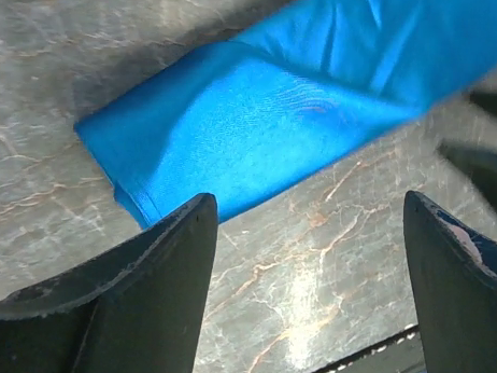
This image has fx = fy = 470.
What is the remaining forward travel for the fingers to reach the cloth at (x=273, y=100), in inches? 2.9 inches.
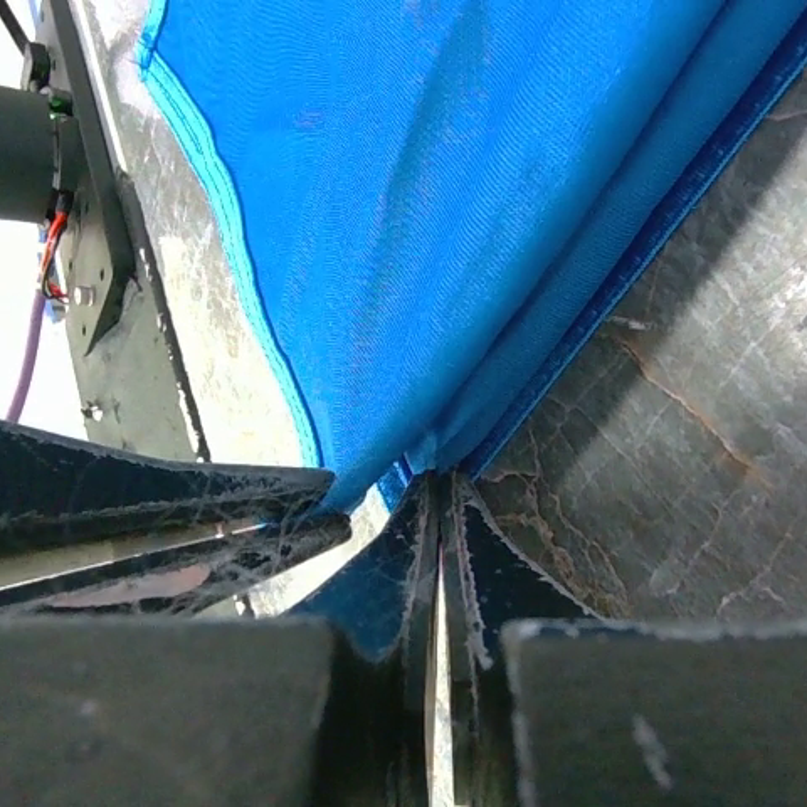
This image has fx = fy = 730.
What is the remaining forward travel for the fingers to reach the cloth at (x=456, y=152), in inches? 1.4 inches.
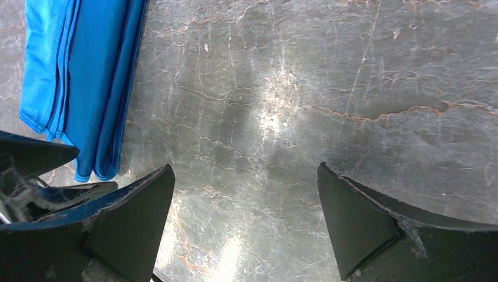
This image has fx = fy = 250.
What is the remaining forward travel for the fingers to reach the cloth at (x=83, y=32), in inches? 5.8 inches.
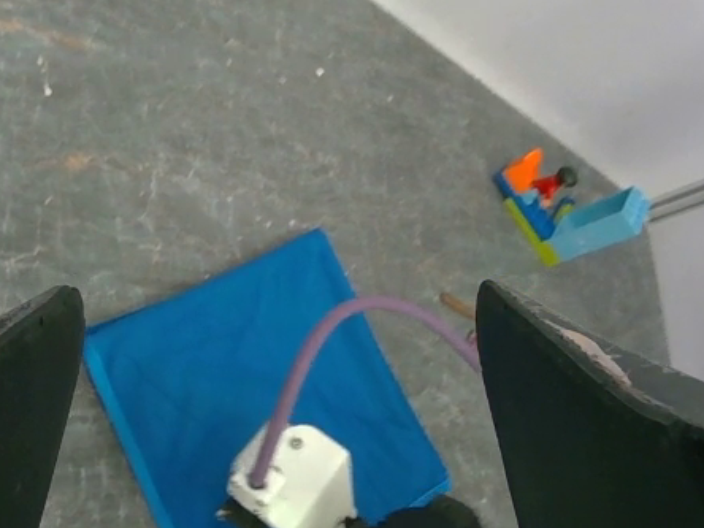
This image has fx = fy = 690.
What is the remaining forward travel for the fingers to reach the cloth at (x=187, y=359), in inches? 5.8 inches.
